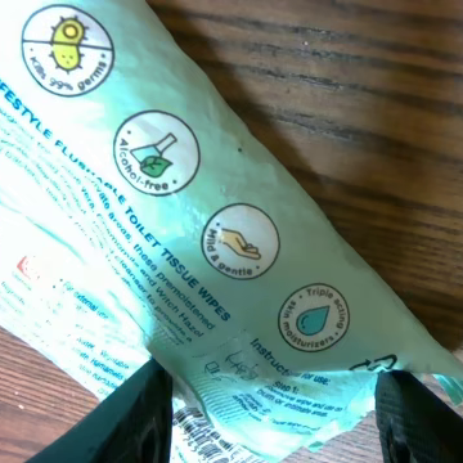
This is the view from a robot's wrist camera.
Query: left or right to line up w/ the barcode?
A: right
B: left
Result: B
Query: Do we move right or left to line up with the green packet at pixel (88,197)?
A: right
B: left
Result: B
Query: In the wrist-mounted camera's picture, how far above or below the tool's aim does the barcode appear?
Result: 1.1 centimeters down
